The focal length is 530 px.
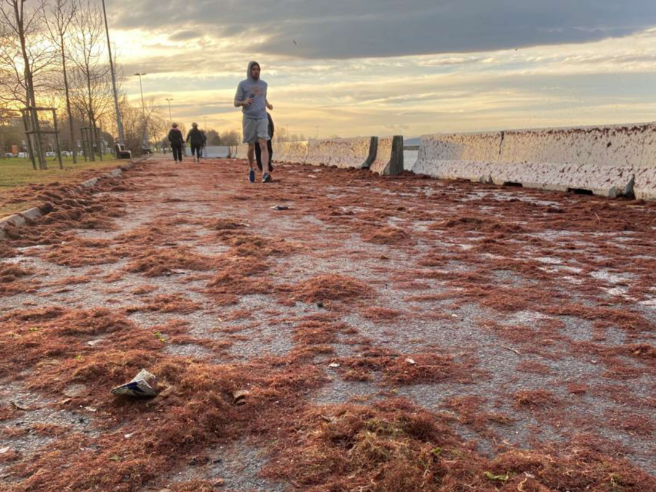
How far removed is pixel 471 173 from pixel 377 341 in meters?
9.48

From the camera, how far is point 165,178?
16162mm

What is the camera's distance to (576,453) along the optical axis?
5.79ft

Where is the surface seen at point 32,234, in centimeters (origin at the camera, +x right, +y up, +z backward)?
(-335, 14, -601)

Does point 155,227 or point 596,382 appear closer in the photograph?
point 596,382

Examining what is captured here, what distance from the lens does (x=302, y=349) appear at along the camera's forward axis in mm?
2677

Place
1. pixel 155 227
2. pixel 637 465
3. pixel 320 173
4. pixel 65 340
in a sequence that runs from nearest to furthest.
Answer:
pixel 637 465
pixel 65 340
pixel 155 227
pixel 320 173

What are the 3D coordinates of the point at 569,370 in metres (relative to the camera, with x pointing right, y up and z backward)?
(1.12, -0.58, -2.41)

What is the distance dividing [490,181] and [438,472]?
9936mm

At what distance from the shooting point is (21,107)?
17.8m

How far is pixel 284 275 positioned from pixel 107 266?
1.63 m

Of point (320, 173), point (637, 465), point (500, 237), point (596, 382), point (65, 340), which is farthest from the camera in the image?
point (320, 173)

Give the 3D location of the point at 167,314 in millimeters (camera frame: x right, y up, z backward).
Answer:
(-992, -424, -3270)

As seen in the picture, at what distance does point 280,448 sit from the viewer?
184 centimetres

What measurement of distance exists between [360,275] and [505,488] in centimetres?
259

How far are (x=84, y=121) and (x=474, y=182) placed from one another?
29852 mm

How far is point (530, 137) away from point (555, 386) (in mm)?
8587

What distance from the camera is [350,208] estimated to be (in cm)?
795

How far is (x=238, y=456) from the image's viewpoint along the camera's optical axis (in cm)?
181

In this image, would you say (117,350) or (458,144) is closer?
(117,350)

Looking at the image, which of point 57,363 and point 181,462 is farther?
point 57,363

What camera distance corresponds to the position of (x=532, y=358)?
2.56 meters

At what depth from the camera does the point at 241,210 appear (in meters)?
8.02
